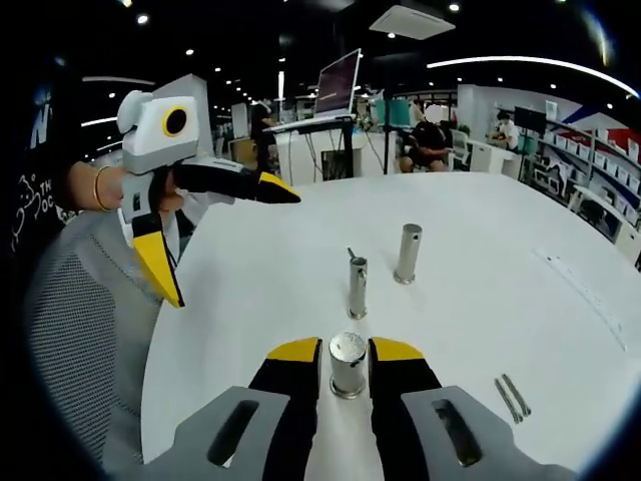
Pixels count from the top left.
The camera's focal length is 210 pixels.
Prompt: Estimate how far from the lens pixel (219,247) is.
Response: The camera is 0.31 m from pixel (219,247).

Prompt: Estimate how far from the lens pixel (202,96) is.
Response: The camera is 2.75 m from pixel (202,96).

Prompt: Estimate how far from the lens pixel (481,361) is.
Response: The camera is 0.13 m from pixel (481,361).

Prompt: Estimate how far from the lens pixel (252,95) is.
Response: The camera is 3.88 m from pixel (252,95).

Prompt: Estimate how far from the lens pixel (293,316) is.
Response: The camera is 0.20 m from pixel (293,316).

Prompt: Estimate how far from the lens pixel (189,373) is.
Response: The camera is 0.13 m from pixel (189,373).

